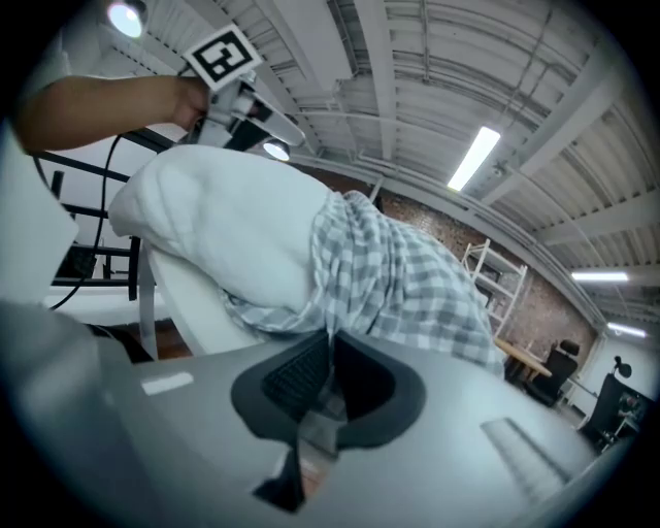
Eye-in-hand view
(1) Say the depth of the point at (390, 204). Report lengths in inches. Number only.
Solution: 116.7
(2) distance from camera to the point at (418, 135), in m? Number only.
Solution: 1.882
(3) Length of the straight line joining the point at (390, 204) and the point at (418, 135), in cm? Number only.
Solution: 137.8
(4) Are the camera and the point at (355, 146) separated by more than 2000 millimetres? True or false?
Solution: true
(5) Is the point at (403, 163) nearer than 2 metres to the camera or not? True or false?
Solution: false
